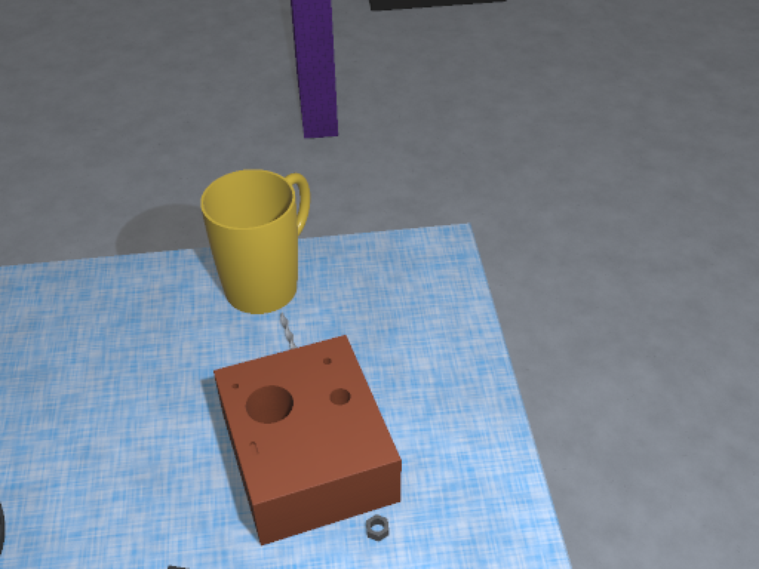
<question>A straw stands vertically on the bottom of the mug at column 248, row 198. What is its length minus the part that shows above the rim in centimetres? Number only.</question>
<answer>10</answer>
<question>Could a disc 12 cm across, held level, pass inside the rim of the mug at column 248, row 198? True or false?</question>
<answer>False.</answer>
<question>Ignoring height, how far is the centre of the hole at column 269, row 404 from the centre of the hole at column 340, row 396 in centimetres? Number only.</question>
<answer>5</answer>
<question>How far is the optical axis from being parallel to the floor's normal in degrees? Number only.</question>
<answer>45</answer>
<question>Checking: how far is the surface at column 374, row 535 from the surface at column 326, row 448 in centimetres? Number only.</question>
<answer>7</answer>
